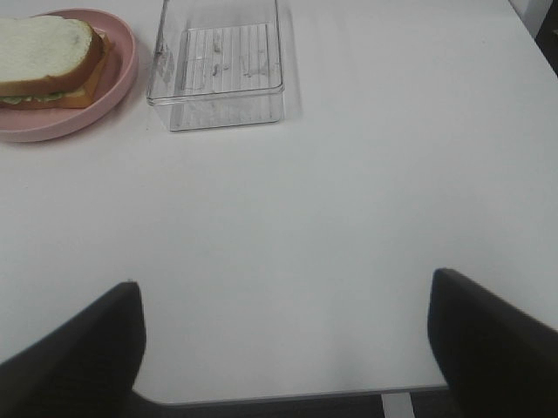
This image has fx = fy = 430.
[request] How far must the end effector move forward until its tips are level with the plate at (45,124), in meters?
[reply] I'd say 0.365 meters.
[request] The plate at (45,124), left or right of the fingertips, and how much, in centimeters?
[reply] From here, 23.9 centimeters left.
